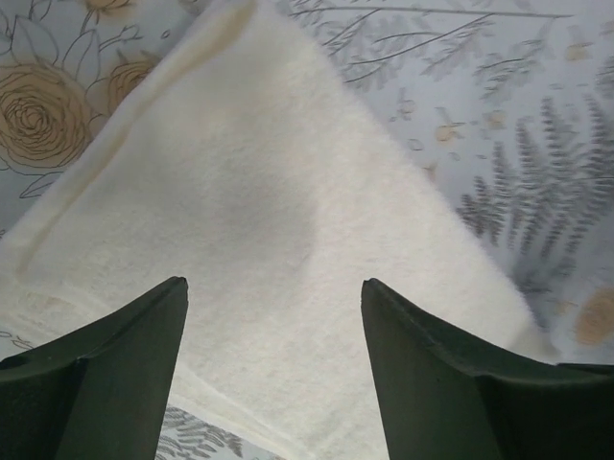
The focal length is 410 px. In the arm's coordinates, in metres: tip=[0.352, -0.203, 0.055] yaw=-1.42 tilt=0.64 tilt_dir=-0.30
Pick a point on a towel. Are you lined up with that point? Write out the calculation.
Towel: pixel (244, 187)
Going straight down, the gripper lands at: (242, 244)
Gap right in the picture ≈ 0.002 m
Gap up in the picture ≈ 0.028 m
Picture right, in the arm's axes = (cos(yaw), sin(yaw)) = (cos(-1.42), sin(-1.42)) = (0.150, -0.989)
Picture up, in the arm's axes = (-sin(yaw), cos(yaw)) = (0.989, 0.150)
Move = gap right * picture right + gap up * picture up = 0.002 * (0.150, -0.989) + 0.028 * (0.989, 0.150) = (0.028, 0.002) m
Goal = tip + move = (0.352, -0.203) + (0.028, 0.002) = (0.380, -0.201) m
Length of the move = sqrt(0.028^2 + 0.002^2) = 0.028 m
Lined up (within 0.02 m)? 0.028 >= 0.02, so no
